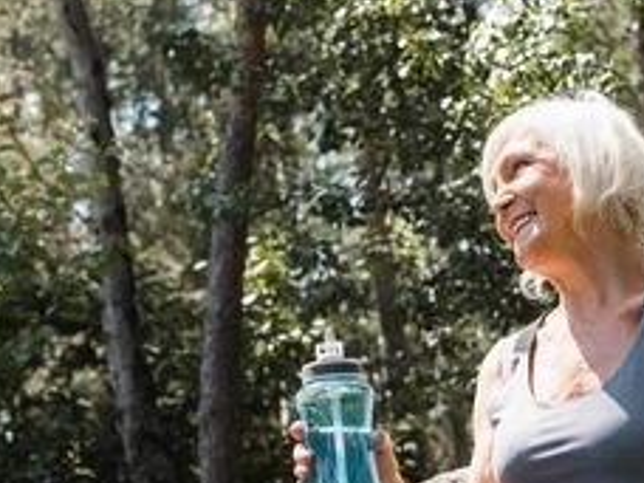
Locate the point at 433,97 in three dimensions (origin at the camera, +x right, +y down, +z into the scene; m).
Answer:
(0.74, -0.96, 9.99)

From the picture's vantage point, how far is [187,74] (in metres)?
10.1

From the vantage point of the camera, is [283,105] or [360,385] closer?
[360,385]

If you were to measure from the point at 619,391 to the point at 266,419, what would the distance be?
28.9 ft

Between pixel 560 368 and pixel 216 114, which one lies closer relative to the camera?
pixel 560 368

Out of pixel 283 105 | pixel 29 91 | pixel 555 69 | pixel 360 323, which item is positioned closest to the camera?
pixel 555 69

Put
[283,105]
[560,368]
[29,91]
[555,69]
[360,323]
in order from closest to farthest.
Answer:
1. [560,368]
2. [555,69]
3. [283,105]
4. [360,323]
5. [29,91]

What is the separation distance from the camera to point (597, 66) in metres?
8.23

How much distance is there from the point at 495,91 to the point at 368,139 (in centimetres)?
205

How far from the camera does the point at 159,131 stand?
20191mm

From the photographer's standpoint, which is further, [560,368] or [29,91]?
[29,91]

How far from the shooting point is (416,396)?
453 inches

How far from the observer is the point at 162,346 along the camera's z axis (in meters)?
11.5

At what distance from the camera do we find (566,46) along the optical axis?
26.8 feet

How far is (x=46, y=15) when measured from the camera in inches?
760

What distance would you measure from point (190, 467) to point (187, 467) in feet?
0.08

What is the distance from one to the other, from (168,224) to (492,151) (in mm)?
16489

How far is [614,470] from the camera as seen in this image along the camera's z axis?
236 centimetres

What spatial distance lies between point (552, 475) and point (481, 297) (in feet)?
27.7

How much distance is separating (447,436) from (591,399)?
14702 millimetres

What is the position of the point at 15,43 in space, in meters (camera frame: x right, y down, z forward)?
(-4.00, -2.58, 19.58)

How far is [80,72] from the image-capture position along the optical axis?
10.4m

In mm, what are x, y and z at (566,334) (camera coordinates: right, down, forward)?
(436, 166, 2663)
